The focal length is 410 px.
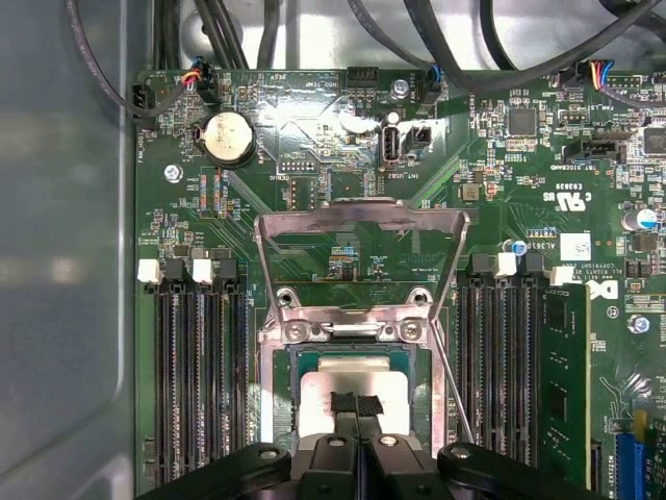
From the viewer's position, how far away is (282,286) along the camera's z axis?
173 millimetres

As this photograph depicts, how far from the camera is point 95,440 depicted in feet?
0.487

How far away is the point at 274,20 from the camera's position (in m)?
0.190

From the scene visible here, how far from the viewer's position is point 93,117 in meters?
0.148

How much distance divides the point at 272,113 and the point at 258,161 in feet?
0.071

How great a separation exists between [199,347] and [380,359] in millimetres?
75

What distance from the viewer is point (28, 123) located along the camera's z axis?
117 millimetres

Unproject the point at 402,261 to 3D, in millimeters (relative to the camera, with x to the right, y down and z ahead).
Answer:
(29, 3, 175)

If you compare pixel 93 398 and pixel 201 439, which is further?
pixel 201 439

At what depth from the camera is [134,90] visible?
0.163 meters

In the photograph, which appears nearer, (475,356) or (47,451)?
(47,451)

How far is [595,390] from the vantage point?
0.175m

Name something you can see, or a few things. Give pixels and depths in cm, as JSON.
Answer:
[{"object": "CPU socket", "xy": [354, 329], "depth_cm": 16.5}, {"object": "load plate", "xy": [354, 213], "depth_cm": 17.3}, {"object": "green motherboard", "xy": [313, 136], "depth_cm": 17.5}, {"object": "coin cell battery", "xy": [230, 139], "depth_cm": 16.8}, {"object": "thin retention lever", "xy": [455, 391], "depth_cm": 17.3}]

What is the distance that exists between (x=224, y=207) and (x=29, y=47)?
81 mm

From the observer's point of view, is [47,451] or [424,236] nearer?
[47,451]

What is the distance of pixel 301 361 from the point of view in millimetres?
167

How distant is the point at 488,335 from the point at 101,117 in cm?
17.6

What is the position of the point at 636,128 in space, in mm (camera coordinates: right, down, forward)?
(131, -55, 176)
